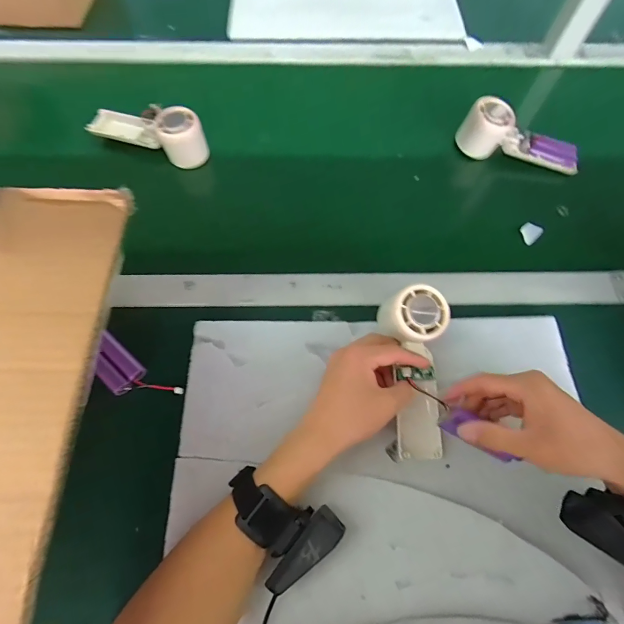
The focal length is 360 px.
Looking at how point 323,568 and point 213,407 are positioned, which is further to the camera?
point 213,407

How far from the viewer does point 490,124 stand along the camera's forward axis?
467mm

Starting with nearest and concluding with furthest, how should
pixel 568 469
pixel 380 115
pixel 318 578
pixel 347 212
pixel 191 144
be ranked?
1. pixel 568 469
2. pixel 318 578
3. pixel 191 144
4. pixel 380 115
5. pixel 347 212

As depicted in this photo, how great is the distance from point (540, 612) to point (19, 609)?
365 mm

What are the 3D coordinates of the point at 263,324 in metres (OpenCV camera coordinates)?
(-0.054, 0.014, 0.398)

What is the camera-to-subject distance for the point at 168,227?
63.0 centimetres

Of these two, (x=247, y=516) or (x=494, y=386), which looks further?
(x=494, y=386)

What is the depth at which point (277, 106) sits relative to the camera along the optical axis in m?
0.606

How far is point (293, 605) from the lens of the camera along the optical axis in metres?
0.301

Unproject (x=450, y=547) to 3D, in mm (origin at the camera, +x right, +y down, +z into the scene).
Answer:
(117, 199, 301)

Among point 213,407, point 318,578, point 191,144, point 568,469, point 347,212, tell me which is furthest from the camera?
point 347,212

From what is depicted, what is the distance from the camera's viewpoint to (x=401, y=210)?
53.4cm

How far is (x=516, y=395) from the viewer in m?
0.291

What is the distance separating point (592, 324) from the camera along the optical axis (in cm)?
39.5

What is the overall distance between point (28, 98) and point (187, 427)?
3.168 feet

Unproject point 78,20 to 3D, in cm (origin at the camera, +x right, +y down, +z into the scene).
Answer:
(-39.9, -49.9, 60.9)

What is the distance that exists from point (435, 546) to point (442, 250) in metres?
0.359

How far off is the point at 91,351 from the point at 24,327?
47 millimetres

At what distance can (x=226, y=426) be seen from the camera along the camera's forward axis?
1.181 ft

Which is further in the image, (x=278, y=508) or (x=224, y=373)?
(x=224, y=373)

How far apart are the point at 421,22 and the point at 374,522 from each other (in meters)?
0.783

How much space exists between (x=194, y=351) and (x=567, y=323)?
0.412 m

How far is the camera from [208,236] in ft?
2.153
